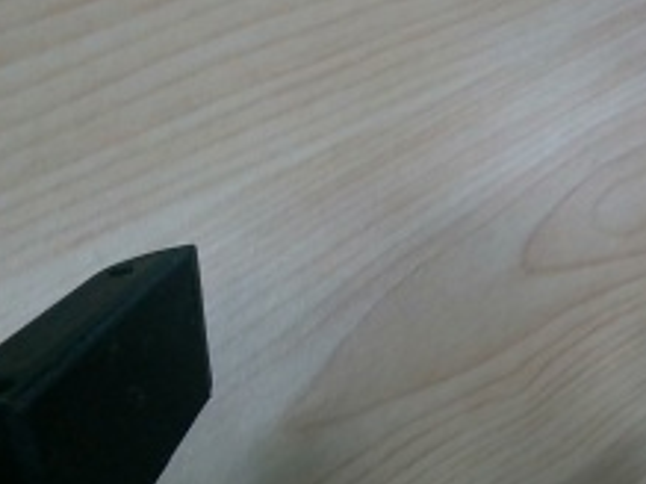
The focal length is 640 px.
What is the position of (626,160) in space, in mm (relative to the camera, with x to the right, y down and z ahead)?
(71, -19, 140)

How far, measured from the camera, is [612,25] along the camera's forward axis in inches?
6.26

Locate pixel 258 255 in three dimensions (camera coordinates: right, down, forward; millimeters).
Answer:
(-13, 3, 139)

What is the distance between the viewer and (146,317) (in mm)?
83

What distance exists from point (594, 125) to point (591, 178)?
0.61 inches

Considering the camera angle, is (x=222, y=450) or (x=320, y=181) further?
(x=320, y=181)

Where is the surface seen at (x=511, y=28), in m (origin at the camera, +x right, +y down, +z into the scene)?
(0.049, -0.056, 0.162)

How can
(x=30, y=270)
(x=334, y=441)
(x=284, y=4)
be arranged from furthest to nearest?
(x=284, y=4), (x=30, y=270), (x=334, y=441)

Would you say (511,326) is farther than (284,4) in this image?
No

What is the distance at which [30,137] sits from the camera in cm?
15.8

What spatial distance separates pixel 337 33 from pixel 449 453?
10.6 cm

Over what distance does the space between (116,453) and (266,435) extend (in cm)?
4.8

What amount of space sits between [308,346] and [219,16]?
9.2cm

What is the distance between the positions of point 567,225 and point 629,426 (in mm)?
44

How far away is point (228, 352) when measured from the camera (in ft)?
0.426

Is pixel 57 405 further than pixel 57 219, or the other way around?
pixel 57 219

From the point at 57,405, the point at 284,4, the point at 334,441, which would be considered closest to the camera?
the point at 57,405

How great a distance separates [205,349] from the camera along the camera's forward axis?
98 millimetres

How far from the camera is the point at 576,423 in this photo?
115mm

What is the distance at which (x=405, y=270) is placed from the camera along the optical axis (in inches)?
5.26

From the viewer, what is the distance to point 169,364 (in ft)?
0.288

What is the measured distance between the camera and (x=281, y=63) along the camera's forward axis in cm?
16.2

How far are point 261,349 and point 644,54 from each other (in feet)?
0.392
